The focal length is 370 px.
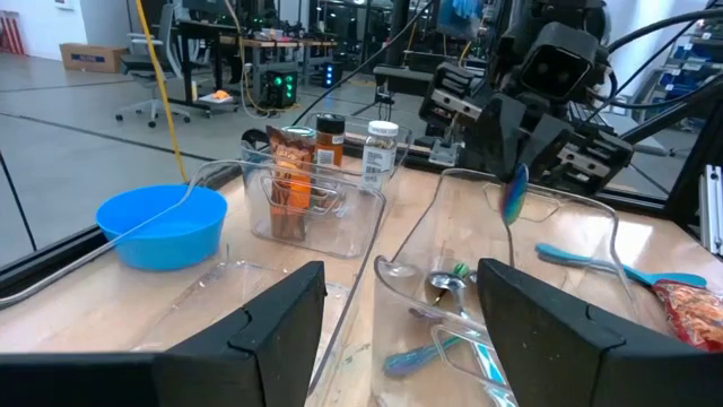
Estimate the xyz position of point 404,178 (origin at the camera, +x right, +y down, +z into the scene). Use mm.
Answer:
(75, -54, 684)

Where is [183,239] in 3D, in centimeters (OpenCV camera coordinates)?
(-17.0, 3.0, 34.3)

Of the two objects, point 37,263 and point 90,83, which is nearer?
point 37,263

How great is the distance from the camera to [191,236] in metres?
0.346

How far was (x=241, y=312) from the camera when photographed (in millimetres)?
72

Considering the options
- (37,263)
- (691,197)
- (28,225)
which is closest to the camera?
(37,263)

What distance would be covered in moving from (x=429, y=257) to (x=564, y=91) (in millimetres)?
226

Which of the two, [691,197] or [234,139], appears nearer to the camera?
[691,197]

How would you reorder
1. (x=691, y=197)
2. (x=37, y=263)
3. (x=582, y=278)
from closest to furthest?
(x=37, y=263) < (x=582, y=278) < (x=691, y=197)

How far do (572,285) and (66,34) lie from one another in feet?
17.824

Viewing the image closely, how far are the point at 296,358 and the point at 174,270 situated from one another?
1.077 ft

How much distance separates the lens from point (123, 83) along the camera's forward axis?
418.0cm

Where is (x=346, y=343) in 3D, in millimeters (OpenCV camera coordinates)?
(-15, 110, 297)

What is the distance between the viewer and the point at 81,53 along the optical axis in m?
4.020

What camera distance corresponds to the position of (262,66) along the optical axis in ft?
11.489

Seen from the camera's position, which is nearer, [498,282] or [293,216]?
[498,282]

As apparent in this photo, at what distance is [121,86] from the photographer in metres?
4.034

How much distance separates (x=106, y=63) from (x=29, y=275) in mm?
4876

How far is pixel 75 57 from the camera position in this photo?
158.72 inches

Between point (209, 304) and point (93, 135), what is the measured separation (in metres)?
3.222

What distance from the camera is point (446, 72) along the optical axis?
12.76 inches

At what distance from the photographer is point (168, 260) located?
34.7 cm

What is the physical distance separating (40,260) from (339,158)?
35.4 centimetres
